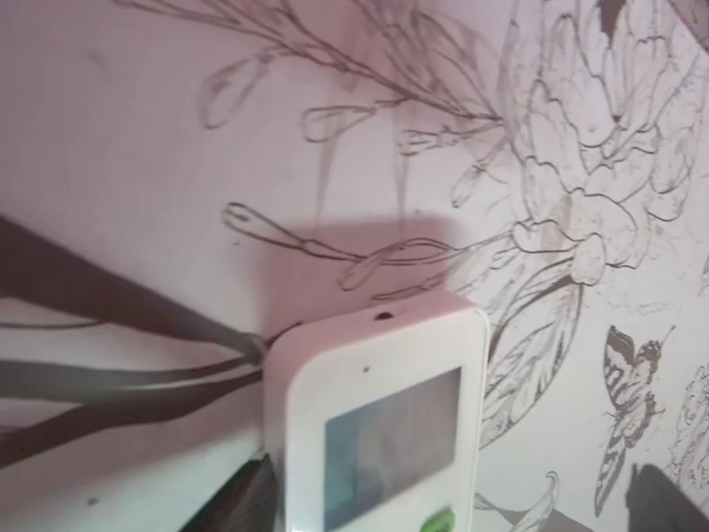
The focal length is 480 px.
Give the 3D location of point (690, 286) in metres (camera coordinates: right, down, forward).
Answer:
(0.175, 0.011, 0.225)

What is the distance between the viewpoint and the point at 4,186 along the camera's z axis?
0.266 feet

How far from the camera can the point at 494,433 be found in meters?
0.164

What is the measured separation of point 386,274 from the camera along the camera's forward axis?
0.396 feet

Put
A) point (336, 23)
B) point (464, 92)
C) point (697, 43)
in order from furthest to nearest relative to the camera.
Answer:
point (697, 43) → point (464, 92) → point (336, 23)

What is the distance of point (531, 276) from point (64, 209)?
12.2 cm

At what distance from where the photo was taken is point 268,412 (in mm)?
106

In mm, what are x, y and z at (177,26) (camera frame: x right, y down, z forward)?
(-29, -38, 84)

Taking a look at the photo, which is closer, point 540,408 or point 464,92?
point 464,92

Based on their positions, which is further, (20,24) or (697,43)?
(697,43)

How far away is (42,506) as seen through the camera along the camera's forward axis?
0.321 feet

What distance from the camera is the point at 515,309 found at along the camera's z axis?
152 millimetres

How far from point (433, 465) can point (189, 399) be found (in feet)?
0.198

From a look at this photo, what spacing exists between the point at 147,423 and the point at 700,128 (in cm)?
22.8

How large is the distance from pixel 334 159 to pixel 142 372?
0.170 feet

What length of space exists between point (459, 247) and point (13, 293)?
3.63 inches

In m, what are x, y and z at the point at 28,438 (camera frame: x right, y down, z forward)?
(-0.051, 0.025, 0.093)

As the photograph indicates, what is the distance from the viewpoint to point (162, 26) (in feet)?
0.273

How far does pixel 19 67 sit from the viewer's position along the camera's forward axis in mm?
77

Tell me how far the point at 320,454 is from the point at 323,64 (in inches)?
2.93

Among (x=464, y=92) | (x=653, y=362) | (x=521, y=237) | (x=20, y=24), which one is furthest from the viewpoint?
(x=653, y=362)

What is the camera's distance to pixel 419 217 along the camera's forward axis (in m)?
0.121

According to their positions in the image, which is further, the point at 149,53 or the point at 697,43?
the point at 697,43
